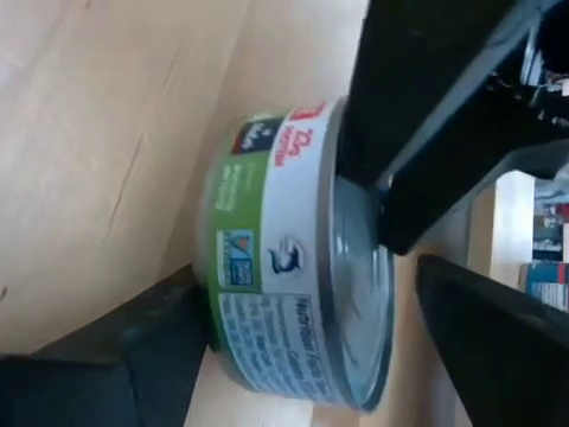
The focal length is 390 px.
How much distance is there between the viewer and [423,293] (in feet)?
0.331

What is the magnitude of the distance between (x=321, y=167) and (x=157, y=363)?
2.00 inches

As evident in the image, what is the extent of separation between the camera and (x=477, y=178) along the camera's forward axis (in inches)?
5.47

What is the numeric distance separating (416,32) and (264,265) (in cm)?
6.1

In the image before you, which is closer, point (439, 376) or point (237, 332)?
point (237, 332)

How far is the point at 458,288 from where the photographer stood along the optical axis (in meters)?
0.084

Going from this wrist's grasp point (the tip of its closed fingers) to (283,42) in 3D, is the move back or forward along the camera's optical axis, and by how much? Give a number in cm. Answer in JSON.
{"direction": "forward", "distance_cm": 2.1}

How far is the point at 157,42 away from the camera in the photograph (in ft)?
0.298

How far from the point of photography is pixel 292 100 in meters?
0.135

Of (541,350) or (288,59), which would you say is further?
(288,59)

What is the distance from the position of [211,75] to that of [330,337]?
7.4 cm

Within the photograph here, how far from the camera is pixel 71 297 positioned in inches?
2.96

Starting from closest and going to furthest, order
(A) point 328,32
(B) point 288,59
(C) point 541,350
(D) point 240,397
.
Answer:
(C) point 541,350, (D) point 240,397, (B) point 288,59, (A) point 328,32

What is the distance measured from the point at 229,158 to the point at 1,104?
46 mm

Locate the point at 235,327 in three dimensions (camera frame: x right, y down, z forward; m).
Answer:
(-0.012, 0.027, 0.090)

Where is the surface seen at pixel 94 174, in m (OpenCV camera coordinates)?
(-0.040, -0.008, 0.079)

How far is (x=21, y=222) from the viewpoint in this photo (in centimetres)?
6.8

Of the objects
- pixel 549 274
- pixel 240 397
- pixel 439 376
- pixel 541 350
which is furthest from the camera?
pixel 549 274

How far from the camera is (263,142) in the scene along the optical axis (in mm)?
92

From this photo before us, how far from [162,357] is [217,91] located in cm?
7.0

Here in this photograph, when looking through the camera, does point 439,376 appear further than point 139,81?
Yes

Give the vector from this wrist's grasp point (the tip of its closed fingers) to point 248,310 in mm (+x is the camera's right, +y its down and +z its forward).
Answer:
(-15, 3, -23)

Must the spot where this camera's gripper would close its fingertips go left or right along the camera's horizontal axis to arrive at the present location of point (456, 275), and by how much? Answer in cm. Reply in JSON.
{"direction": "right", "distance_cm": 3.2}

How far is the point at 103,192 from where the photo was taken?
0.081 metres

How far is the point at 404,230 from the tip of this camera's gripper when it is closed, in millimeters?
45

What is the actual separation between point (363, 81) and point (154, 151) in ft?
0.171

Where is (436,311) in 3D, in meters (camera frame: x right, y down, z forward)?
(0.037, 0.024, 0.094)
